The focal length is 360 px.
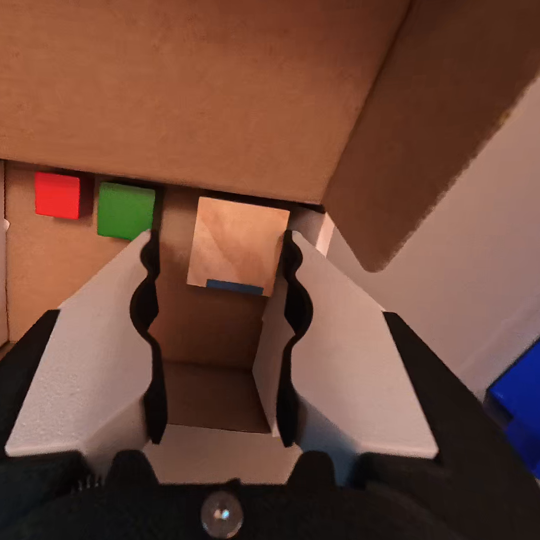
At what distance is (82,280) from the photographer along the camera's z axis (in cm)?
18.4

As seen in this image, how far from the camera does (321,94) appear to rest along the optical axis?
0.102 metres

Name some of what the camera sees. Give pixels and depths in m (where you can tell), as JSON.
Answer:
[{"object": "side wall", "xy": [324, 230]}, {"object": "green cube", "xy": [125, 210], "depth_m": 0.152}, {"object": "wooden cube", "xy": [236, 244], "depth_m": 0.150}, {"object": "raised lid", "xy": [118, 0], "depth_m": 0.080}]

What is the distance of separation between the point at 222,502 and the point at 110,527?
16 mm

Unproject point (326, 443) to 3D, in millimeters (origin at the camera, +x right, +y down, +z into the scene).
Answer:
(10, 33, 70)

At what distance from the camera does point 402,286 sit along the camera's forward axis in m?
0.215

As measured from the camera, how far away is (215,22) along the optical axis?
0.281 ft

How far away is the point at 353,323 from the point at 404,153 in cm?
4.2

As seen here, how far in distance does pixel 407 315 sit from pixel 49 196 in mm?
201

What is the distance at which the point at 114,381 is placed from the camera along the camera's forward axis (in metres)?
0.069

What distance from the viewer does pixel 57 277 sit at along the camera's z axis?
0.595ft

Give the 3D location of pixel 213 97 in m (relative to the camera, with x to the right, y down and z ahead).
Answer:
(-0.017, -0.050, 0.101)

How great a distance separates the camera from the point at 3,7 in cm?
7.9

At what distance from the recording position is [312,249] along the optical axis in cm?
12.1
